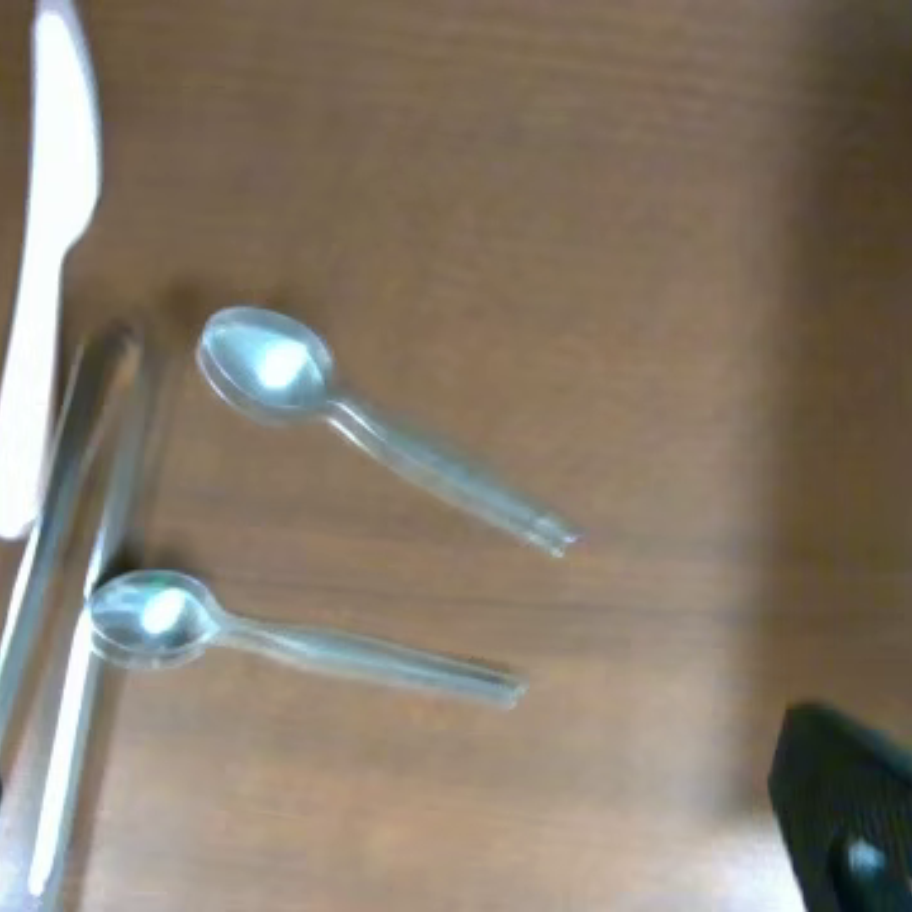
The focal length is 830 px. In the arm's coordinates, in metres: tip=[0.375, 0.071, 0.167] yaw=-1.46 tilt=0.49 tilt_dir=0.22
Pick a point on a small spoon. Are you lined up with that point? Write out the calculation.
Small spoon: at (262, 353)
Going straight down, the gripper lands at: (418, 576)
Gap right in the image ≈ -0.051 m
Gap up in the image ≈ 0.072 m
Image right, in the arm's axes = (cos(yaw), sin(yaw)) = (cos(-1.46), sin(-1.46)) = (0.111, -0.994)
Image up, in the arm's axes = (-sin(yaw), cos(yaw)) = (0.994, 0.111)
Move = gap right × image right + gap up × image up = -0.051 × (0.111, -0.994) + 0.072 × (0.994, 0.111) = (0.066, 0.059) m
New position = tip + move = (0.375, 0.071) + (0.066, 0.059) = (0.441, 0.130) m
Length of the move = √(0.066² + 0.059²) = 0.089 m
Lined up (within 0.02 m)? 0.089 ≥ 0.02, so no
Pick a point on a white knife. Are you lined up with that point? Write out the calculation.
White knife: at (64, 181)
Going straight down, the gripper lands at: (418, 576)
Gap right in the image ≈ -0.121 m
Gap up in the image ≈ 0.132 m
Image right, in the arm's axes = (cos(yaw), sin(yaw)) = (cos(-1.46), sin(-1.46)) = (0.111, -0.994)
Image up, in the arm's axes = (-sin(yaw), cos(yaw)) = (0.994, 0.111)
Move = gap right × image right + gap up × image up = -0.121 × (0.111, -0.994) + 0.132 × (0.994, 0.111) = (0.118, 0.135) m
New position = tip + move = (0.375, 0.071) + (0.118, 0.135) = (0.493, 0.206) m
Length of the move = √(0.118² + 0.135²) = 0.179 m
Lined up (within 0.02 m)? 0.179 ≥ 0.02, so no
